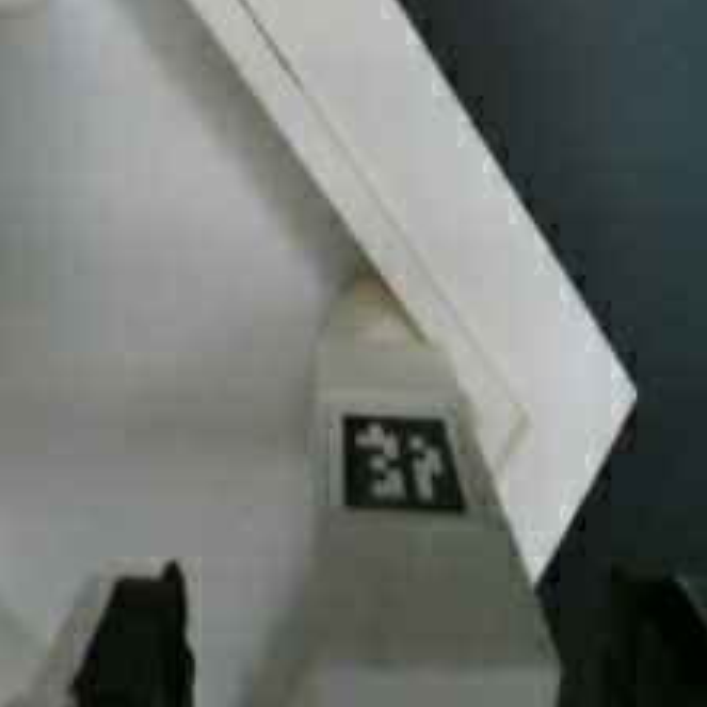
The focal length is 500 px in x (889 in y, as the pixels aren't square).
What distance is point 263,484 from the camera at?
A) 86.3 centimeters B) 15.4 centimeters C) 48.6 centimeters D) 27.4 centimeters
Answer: B
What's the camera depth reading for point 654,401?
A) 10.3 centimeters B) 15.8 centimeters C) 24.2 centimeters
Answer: B
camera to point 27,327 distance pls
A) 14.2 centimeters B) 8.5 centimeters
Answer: A
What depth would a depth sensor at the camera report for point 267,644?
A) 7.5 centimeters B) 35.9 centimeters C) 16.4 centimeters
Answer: C
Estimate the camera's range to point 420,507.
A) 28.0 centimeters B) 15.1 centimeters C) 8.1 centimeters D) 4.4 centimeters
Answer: C
